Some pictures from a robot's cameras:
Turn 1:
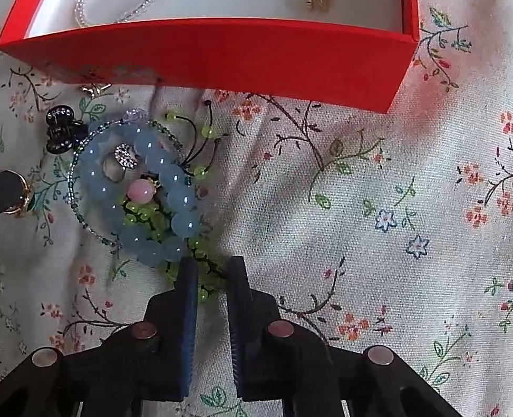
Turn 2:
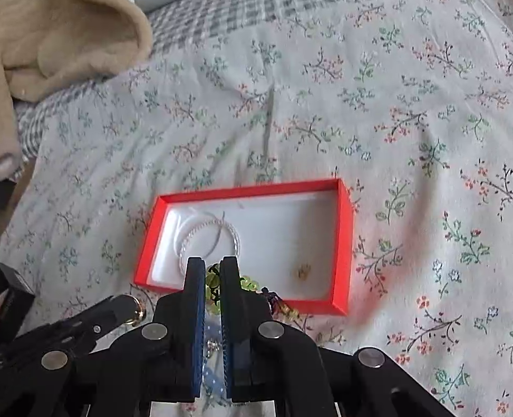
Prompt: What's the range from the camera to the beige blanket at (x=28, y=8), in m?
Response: 0.681

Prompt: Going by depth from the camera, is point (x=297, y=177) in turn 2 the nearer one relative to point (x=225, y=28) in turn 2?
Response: yes

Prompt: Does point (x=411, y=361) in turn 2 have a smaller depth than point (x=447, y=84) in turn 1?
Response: no

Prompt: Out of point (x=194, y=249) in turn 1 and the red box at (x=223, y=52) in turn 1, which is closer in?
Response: red box at (x=223, y=52) in turn 1

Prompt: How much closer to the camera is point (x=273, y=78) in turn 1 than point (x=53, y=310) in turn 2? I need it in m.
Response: 0.240

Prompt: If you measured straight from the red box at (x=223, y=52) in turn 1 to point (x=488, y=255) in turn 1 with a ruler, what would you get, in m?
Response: 0.133

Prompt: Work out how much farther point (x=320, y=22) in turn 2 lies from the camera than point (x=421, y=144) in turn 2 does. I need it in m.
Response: 0.111

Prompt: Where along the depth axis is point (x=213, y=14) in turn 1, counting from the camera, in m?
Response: 0.104

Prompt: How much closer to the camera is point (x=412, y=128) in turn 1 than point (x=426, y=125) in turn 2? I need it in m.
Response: 0.168

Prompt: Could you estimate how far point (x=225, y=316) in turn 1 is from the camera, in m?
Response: 0.126

